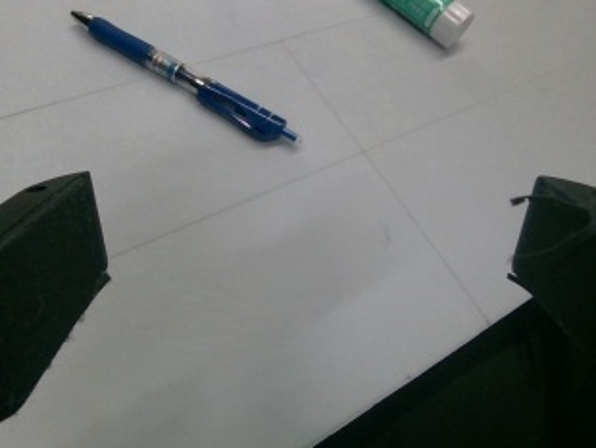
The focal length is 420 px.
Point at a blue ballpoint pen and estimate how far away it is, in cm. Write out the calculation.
Position in the image: (245, 114)
Opposite edges: (87, 27), (296, 143)
Size in pixels = √((296 - 87)² + (143 - 27)²) = 239 px
True size ≈ 13.4 cm
Distance from the camera = focal length · true size / size in pixels = 420 · 13.4 / 239 = 23.5 cm
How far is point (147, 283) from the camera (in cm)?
18.0
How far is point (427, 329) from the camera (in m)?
0.19
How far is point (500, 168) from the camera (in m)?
0.24
